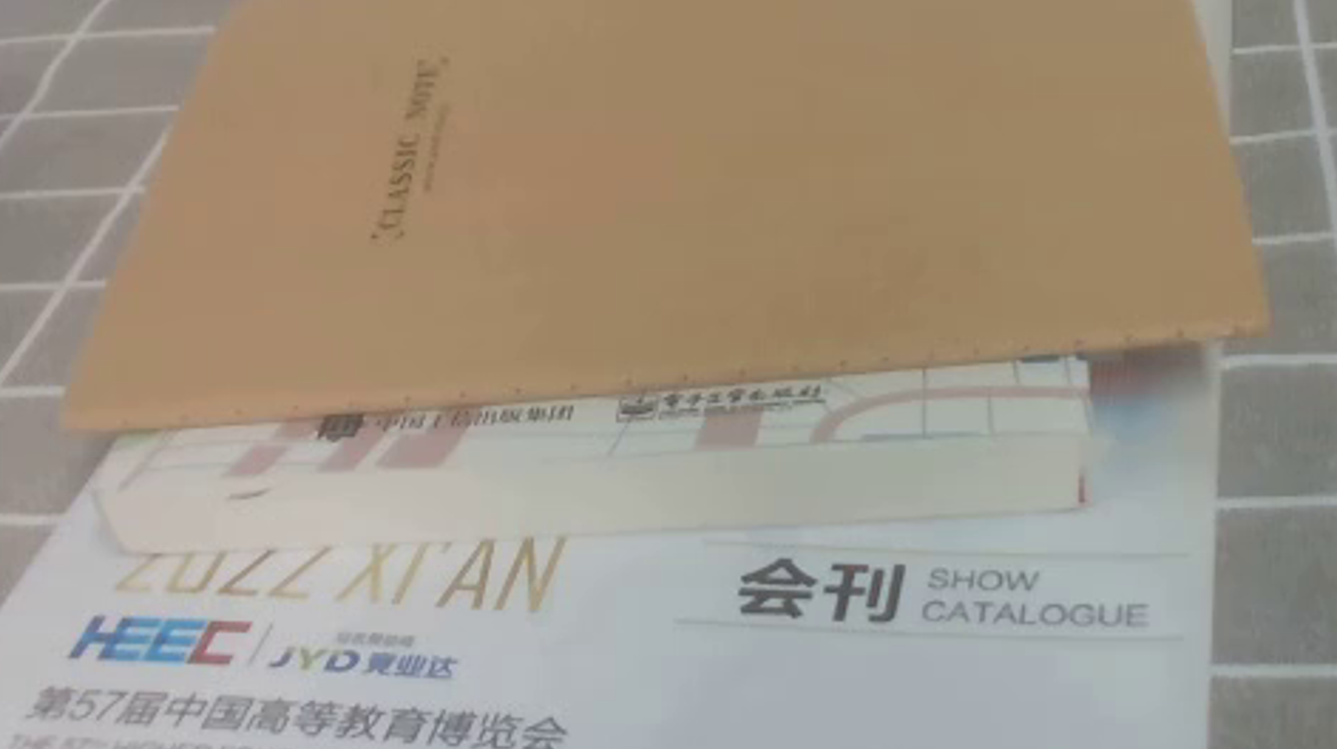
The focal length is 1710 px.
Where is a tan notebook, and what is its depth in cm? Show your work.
Location: (705, 146)
Endpoints: (141, 208), (1223, 124)
Size in pixels = √((1223 − 141)² + (208 − 124)²) = 1085 px
Physical size ≈ 20.3 cm
Distance = focal length × physical size ÷ size in pixels = 1710 × 20.3 ÷ 1085 = 32.0 cm
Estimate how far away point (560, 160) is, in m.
0.325
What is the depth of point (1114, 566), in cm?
27.5
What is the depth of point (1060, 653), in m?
0.264
